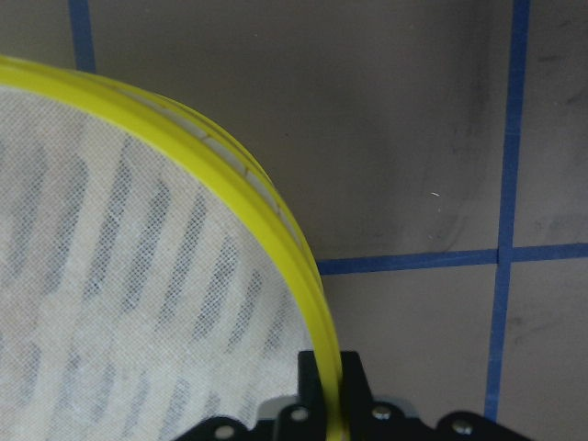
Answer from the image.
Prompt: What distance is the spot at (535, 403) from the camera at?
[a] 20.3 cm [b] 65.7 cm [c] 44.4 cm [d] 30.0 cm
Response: d

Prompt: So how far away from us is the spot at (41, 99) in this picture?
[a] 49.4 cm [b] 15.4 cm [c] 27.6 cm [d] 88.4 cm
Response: b

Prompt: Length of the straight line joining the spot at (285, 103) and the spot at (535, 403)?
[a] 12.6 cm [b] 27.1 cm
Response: b

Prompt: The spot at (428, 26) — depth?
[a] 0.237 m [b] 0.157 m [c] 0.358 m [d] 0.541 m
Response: a

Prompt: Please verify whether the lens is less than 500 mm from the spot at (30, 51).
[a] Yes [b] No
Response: a

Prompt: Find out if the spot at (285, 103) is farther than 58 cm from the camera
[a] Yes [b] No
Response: b

